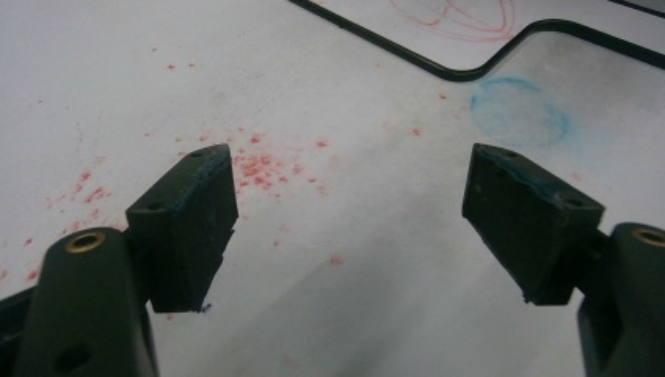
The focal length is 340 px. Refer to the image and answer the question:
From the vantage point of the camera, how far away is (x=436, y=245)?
0.424 feet

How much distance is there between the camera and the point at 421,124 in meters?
0.16

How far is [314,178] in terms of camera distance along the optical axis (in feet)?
0.49

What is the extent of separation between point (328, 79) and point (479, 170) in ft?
0.37

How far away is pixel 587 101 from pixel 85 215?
24.0 centimetres

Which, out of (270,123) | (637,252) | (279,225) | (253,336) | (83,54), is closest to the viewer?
(637,252)

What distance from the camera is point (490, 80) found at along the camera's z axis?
0.587ft

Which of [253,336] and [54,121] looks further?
[54,121]

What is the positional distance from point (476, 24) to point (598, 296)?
184mm

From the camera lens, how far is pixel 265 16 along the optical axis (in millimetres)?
224

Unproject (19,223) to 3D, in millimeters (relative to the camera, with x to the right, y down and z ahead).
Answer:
(-132, 15, 143)

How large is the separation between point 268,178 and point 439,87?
10.2 cm

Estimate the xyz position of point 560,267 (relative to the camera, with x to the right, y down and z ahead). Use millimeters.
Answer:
(50, 17, 73)

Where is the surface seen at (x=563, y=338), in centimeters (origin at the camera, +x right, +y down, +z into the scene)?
(7.6, 4.9, 11.0)

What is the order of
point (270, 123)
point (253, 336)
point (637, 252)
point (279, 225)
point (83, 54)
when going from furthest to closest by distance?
point (83, 54), point (270, 123), point (279, 225), point (253, 336), point (637, 252)

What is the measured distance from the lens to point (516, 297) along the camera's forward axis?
0.12m

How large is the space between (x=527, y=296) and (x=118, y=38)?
26.1 cm

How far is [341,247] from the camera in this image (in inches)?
5.15

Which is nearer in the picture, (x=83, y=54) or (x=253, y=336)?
(x=253, y=336)

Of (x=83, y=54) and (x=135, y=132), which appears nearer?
(x=135, y=132)

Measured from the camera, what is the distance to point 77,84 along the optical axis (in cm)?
19.4

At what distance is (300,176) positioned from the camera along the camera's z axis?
0.15 m

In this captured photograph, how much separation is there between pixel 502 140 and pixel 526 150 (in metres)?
0.01
